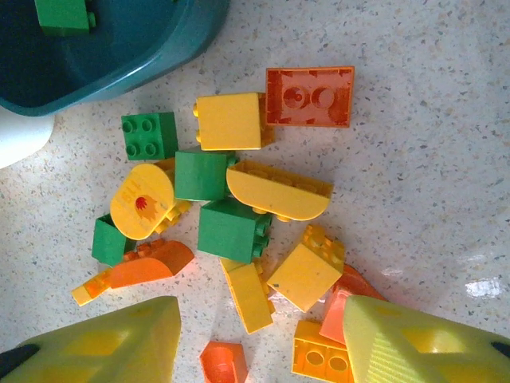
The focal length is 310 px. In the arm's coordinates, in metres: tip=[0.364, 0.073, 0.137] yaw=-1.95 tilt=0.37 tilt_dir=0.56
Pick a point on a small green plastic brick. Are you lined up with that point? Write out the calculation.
Small green plastic brick: pixel (149, 133)
Going straight down, the gripper lands at: (309, 216)
Error right in the picture ≈ -0.112 m
Error up in the picture ≈ 0.047 m
Picture right, in the arm's axes = (cos(yaw), sin(yaw)) = (cos(-1.95), sin(-1.95)) = (-0.370, -0.929)
Picture up, in the arm's axes = (-sin(yaw), cos(yaw)) = (0.929, -0.370)
Move = error right · picture right + error up · picture up = -0.112 · (-0.370, -0.929) + 0.047 · (0.929, -0.370) = (0.085, 0.087) m
Goal = tip + move = (0.364, 0.073) + (0.085, 0.087) = (0.449, 0.160) m
Distance to move = √(0.085² + 0.087²) = 0.122 m
Lined up (within 0.02 m)? 0.122 ≥ 0.02, so no
